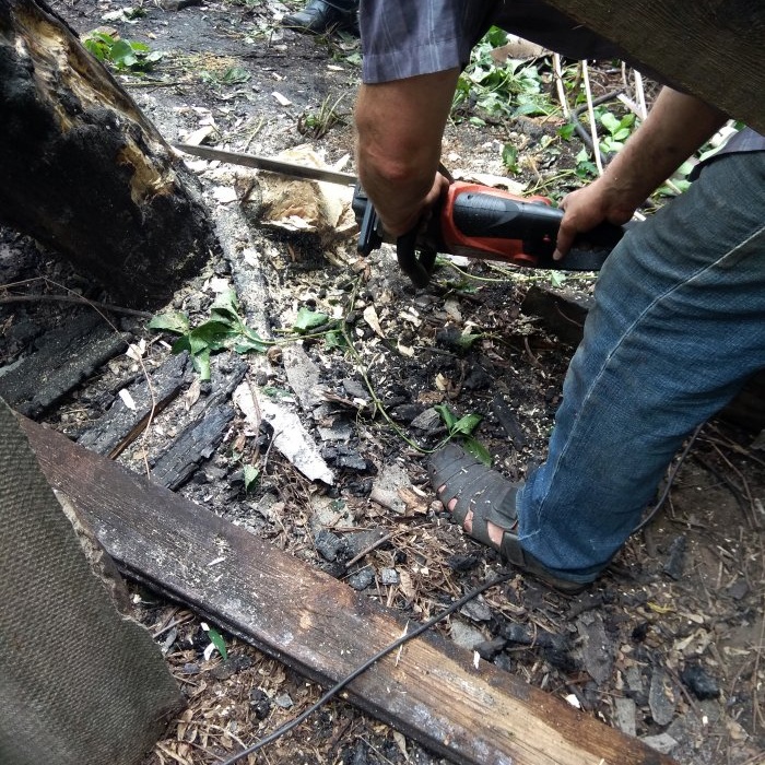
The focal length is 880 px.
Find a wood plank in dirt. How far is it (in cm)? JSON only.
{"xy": [145, 408], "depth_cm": 128.0}
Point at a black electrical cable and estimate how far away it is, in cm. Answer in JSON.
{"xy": [368, 666], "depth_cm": 102.7}
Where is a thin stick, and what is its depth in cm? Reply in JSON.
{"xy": [591, 118], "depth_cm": 171.4}
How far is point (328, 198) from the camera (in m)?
1.470
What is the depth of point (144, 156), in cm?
127.4
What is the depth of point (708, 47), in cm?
67.0
